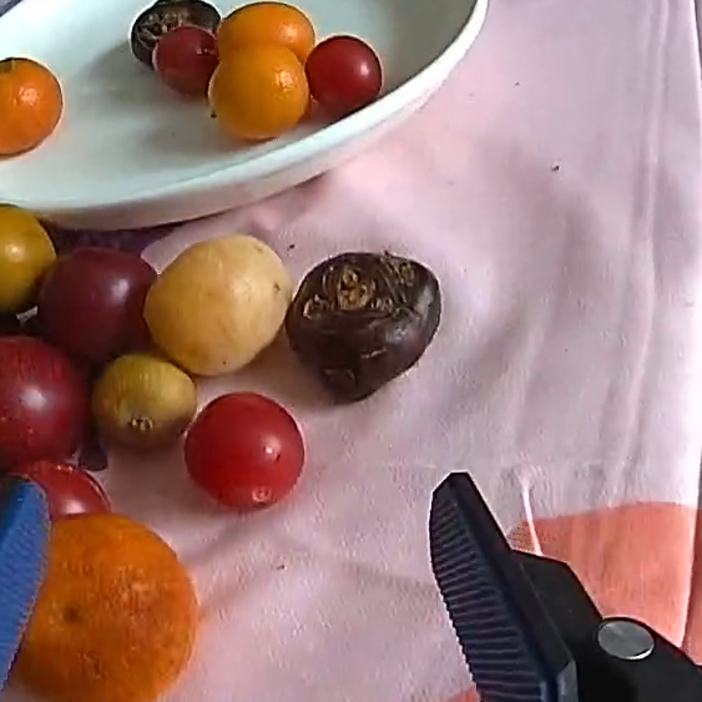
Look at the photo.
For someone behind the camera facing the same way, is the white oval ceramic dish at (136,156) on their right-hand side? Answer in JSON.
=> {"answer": "no"}
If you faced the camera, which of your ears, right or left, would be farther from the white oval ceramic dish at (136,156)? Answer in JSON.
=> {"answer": "left"}
